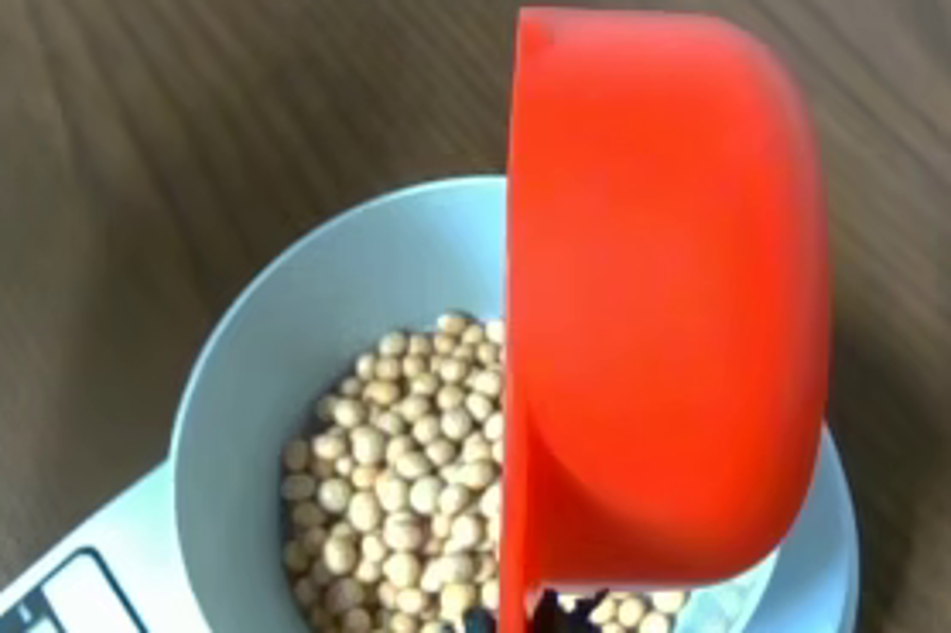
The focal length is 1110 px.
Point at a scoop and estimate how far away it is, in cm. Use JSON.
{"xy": [672, 316], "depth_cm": 9.0}
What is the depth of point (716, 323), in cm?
9.0
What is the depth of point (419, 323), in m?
0.27
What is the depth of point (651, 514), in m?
0.09
